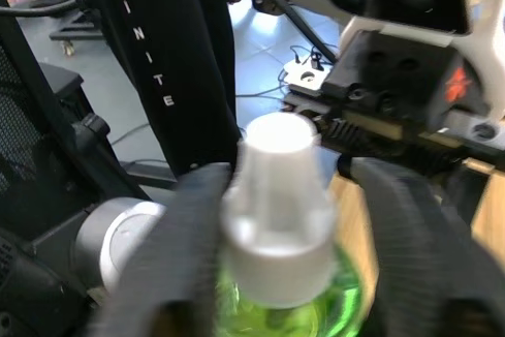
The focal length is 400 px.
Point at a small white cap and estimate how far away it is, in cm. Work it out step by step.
Pixel: (278, 209)
Edge pixels: (279, 113), (279, 307)
Span in the image = 307 - 113 = 194 px
Actual span ~ 4.4 cm
Distance from the camera = focal length * actual span / span in the image = 400 * 4.4 / 194 = 9.1 cm
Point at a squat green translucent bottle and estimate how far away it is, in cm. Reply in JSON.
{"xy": [290, 286], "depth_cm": 8.8}
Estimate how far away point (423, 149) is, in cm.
13.3
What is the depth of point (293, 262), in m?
0.085
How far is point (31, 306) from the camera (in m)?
0.280
